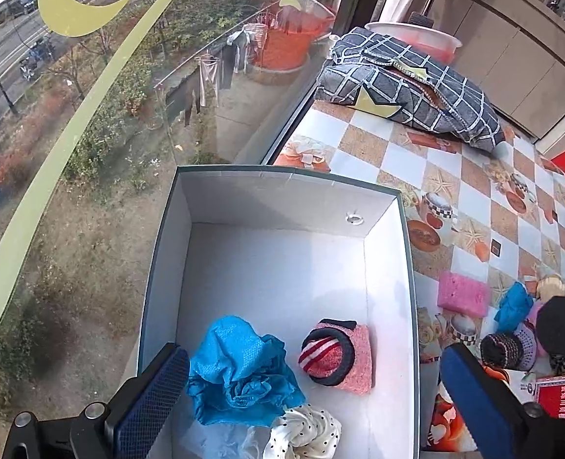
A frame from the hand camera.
Question: Would you say the spot at pixel (192, 339) sits under 20 inches away from the camera?
Answer: yes

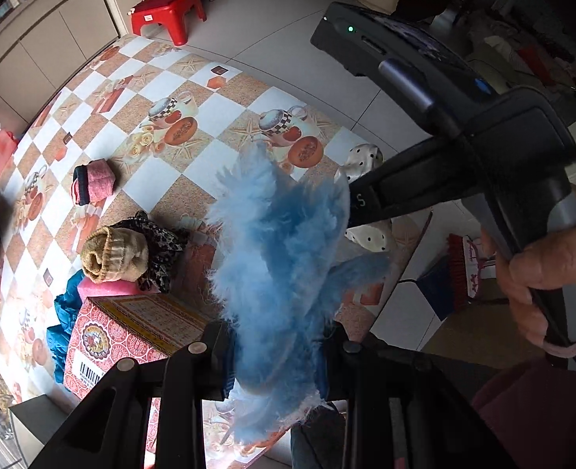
Question: Would you say the spot at pixel (277, 250) sits under 8 inches away from the camera?
Answer: yes

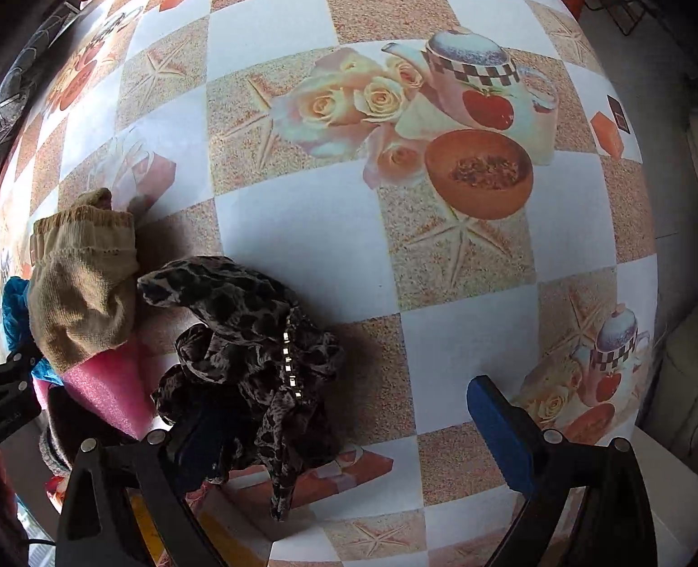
Question: Would you say the spot at pixel (129, 362) sits under 6 inches away from the camera?
Answer: yes

